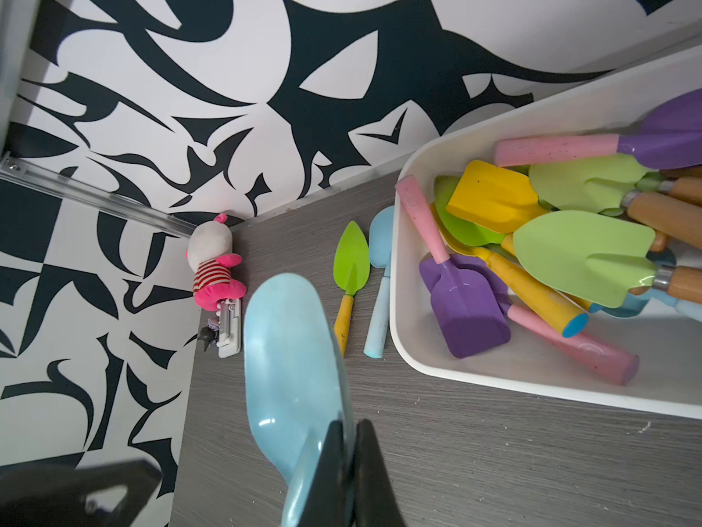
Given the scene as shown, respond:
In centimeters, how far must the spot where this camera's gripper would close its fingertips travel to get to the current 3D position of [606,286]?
25.8

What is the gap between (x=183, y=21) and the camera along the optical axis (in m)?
0.316

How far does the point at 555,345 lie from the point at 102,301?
0.815 metres

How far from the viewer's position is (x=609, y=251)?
247 mm

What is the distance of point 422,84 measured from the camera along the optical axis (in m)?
0.369

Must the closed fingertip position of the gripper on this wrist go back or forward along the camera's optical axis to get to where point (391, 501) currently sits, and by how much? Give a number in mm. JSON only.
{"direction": "back", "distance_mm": 33}

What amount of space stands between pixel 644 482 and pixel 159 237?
2.958 feet

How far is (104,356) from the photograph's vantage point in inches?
25.03

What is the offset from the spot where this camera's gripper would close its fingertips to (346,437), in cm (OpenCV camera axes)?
(-0.2, -0.6, -1.3)

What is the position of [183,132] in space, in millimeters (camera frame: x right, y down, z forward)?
(-267, -194, 474)

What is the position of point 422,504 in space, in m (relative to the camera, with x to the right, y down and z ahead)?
(0.082, 0.258, 0.336)

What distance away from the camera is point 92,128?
46.9 cm

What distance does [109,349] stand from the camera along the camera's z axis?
64.3 cm

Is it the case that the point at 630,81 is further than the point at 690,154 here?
Yes

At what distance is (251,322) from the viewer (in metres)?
0.123

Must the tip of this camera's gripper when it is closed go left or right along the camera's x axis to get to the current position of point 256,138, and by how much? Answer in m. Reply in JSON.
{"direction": "left", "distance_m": 0.155}

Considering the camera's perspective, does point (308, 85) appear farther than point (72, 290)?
No

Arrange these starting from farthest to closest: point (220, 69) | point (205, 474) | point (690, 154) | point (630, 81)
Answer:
1. point (205, 474)
2. point (220, 69)
3. point (630, 81)
4. point (690, 154)

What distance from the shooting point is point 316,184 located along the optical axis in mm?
583

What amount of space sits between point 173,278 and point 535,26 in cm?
82.5

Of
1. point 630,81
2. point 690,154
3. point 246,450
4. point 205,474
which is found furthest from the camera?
point 205,474

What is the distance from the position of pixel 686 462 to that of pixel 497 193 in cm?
25.6

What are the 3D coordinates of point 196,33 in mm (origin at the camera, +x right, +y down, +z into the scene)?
(-169, -236, 327)

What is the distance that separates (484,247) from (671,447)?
21.0cm

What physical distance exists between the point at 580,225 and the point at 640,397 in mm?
132

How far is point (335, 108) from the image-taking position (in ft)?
1.356

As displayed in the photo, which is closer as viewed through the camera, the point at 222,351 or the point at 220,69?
the point at 220,69
